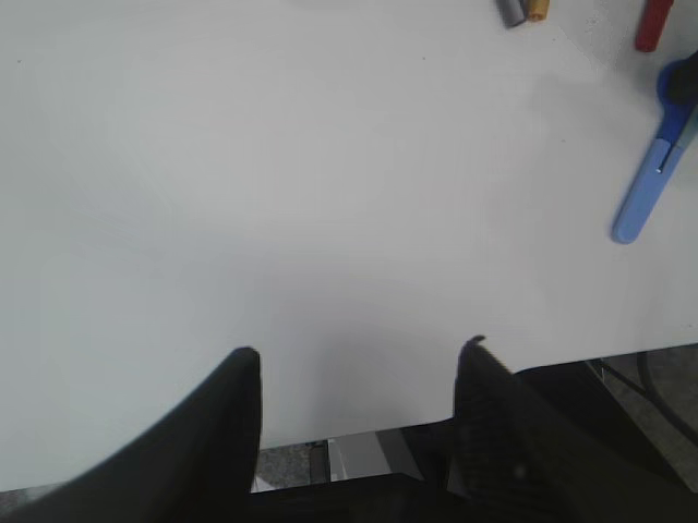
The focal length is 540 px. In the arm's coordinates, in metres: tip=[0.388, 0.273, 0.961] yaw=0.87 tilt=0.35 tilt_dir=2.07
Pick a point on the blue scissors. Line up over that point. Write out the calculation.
Blue scissors: pixel (677, 131)
Going straight down, the gripper lands at: (310, 282)
Gap right in the image ≈ 0.230 m
Gap up in the image ≈ 0.095 m
Image right, in the arm's axes = (cos(yaw), sin(yaw)) = (cos(0.87), sin(0.87)) = (0.645, 0.764)
Image up, in the arm's axes = (-sin(yaw), cos(yaw)) = (-0.764, 0.645)
Move = gap right × image right + gap up × image up = 0.230 × (0.645, 0.764) + 0.095 × (-0.764, 0.645) = (0.076, 0.237) m
Target = tip + move = (0.388, 0.273) + (0.076, 0.237) = (0.464, 0.510) m
Distance to move = √(0.076² + 0.237²) = 0.249 m
Lined up to begin with (within 0.02 m)? 0.249 ≥ 0.02, so no
